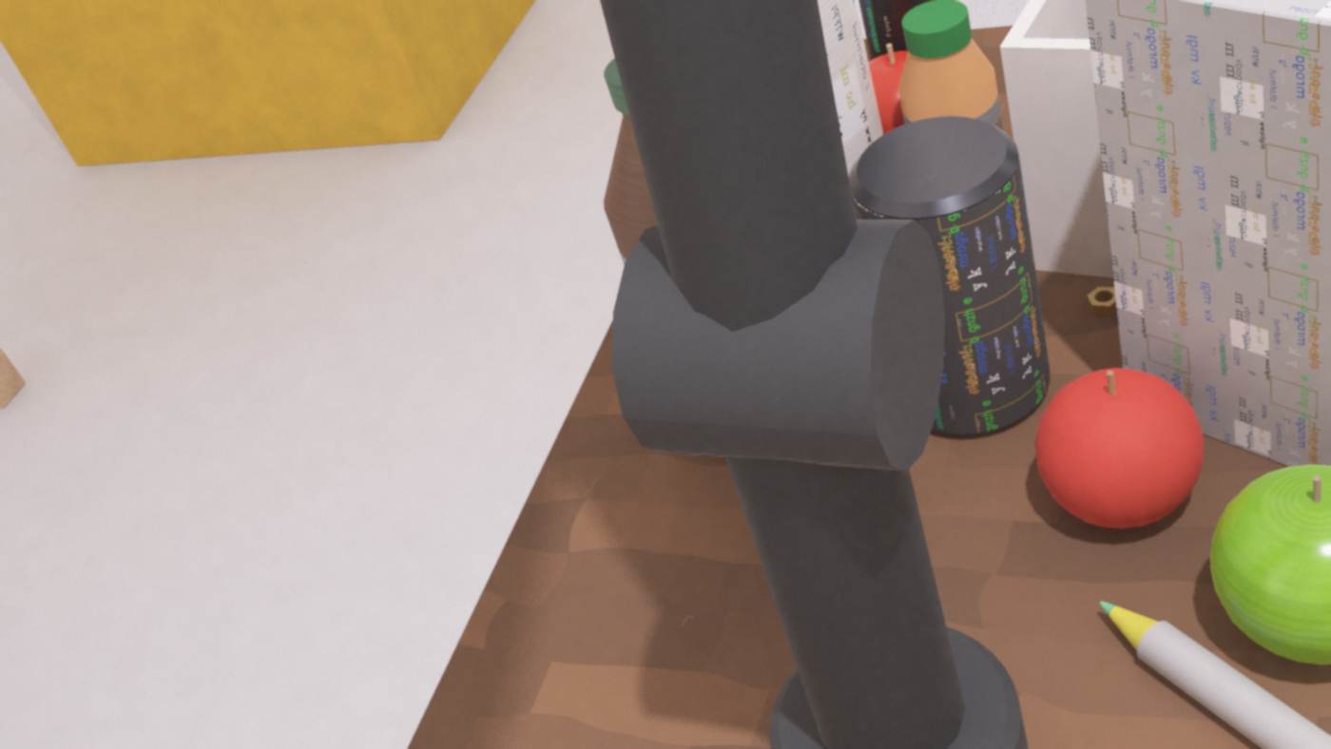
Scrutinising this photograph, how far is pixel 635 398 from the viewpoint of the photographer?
0.388 meters

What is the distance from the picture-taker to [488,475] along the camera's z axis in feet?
5.566

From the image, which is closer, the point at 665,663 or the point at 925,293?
the point at 925,293

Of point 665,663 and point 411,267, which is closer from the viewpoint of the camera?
point 665,663

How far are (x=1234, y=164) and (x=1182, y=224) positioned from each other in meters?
0.038

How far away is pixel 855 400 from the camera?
0.360 meters

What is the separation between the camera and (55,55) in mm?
2440

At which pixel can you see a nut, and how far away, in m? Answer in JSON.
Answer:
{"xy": [1103, 301], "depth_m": 0.676}

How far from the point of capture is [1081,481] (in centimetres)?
55.0

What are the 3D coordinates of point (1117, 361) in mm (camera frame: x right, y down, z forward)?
(194, -6, 646)

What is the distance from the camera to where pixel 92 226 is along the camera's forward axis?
95.54 inches

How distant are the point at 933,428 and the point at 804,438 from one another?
0.275 metres

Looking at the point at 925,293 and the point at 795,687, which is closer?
the point at 925,293

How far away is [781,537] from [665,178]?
0.381 ft

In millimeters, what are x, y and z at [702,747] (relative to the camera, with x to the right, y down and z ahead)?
(13, 137, 553)

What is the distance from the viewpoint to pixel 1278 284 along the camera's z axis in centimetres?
52.4

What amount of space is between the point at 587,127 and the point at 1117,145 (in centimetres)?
174.2

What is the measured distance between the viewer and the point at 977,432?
62.9 cm
